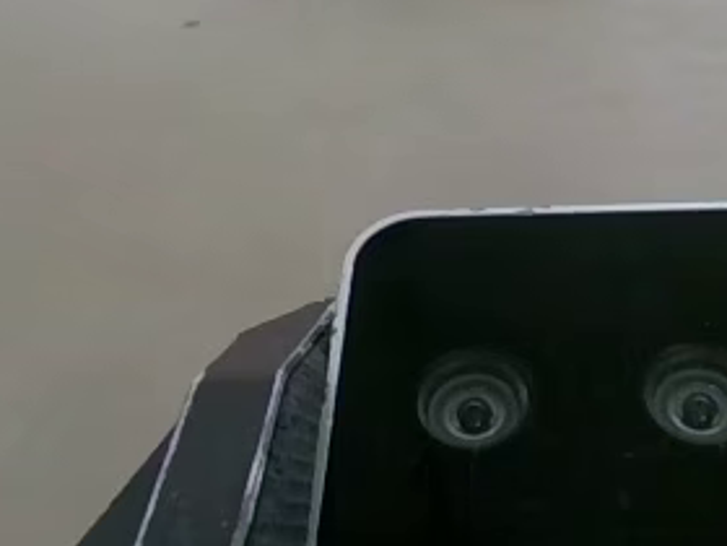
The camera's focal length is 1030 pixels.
From the camera's point of view, which is nearer: point (689,440) or point (725,63)?
a) point (689,440)
b) point (725,63)
a
camera to point (486,448) distance pls
a) 0.05 m
b) 0.08 m
b
Point (320,430) is how far from point (725,63)?
a) 0.14 m
b) 0.09 m
b
How far is point (486,448) located from point (671,297)?
a) 0.02 m
b) 0.03 m
a
